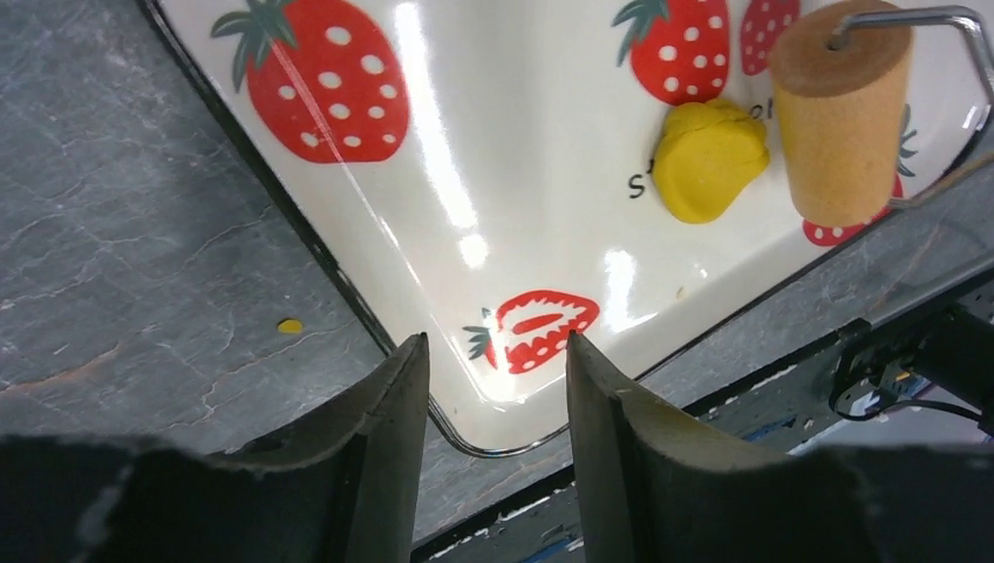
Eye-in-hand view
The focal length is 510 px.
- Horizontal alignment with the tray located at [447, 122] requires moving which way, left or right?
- Left.
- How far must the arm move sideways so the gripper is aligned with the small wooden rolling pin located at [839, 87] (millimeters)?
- 112 mm to the right.
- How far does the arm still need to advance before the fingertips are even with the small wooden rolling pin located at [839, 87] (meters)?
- 0.073 m.
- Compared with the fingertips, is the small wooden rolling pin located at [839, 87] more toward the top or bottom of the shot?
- Top.
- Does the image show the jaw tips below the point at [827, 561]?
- No.
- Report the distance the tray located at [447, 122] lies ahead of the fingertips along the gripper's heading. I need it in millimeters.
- 72 mm.
